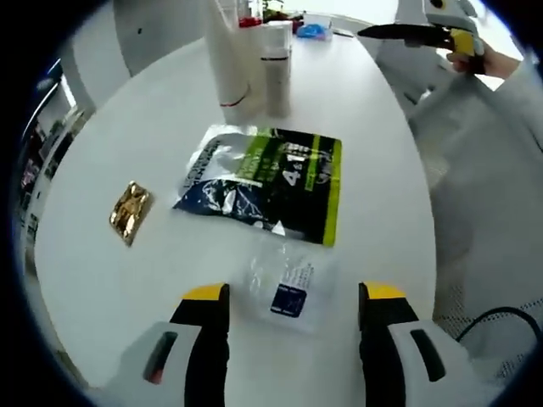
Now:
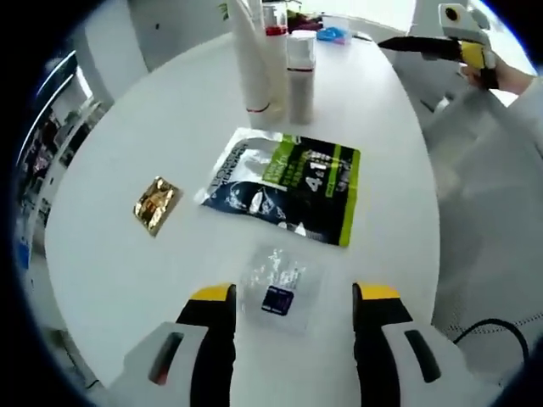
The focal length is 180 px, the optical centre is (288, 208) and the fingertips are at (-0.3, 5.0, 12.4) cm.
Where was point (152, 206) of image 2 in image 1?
[126, 213]
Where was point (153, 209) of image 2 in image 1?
[128, 217]
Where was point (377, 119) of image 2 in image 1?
[359, 109]
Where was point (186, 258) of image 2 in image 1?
[160, 266]
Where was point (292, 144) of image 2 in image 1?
[267, 138]
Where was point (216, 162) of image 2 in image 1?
[189, 161]
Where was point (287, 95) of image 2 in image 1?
[262, 87]
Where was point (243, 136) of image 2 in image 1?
[216, 133]
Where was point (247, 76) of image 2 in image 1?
[219, 70]
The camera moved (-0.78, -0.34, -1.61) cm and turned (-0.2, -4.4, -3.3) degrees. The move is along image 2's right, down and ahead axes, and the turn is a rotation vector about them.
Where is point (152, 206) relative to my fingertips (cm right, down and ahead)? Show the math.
In image 1: (126, 213)
Lens distortion: too large to triangulate
Estimated depth ≈ 17.3 cm
Right of the camera ≈ -16.6 cm
Down from the camera ≈ -0.4 cm
Offset = (right, down, depth) − fingertips = (-16.6, -0.4, 17.3) − (-0.3, 5.0, 12.4) = (-16.3, -5.4, 4.9) cm
Between the fingers? no
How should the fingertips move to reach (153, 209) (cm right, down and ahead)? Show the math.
In image 1: (128, 217)
Lens distortion: too large to triangulate
Estimated depth ≈ 17.1 cm
Right of the camera ≈ -16.2 cm
Down from the camera ≈ 0.1 cm
Offset = (right, down, depth) − fingertips = (-16.2, 0.1, 17.1) − (-0.3, 5.0, 12.4) = (-15.9, -4.9, 4.7) cm
Between the fingers? no
